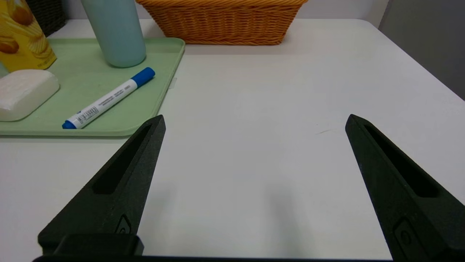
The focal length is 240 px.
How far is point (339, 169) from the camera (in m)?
0.226
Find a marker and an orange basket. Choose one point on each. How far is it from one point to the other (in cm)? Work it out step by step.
Marker: pixel (109, 98), depth ≈ 29.1 cm
Orange basket: pixel (221, 24), depth ≈ 41.2 cm
Offset in the image plane ≈ 19.8 cm
Depth offset = 41.2 - 29.1 = 12.1 cm
Total distance = √(offset in the image plane² + depth offset²) = √(19.8² + 12.1²) = 23.2 cm
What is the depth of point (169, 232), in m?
0.183
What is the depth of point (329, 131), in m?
0.266
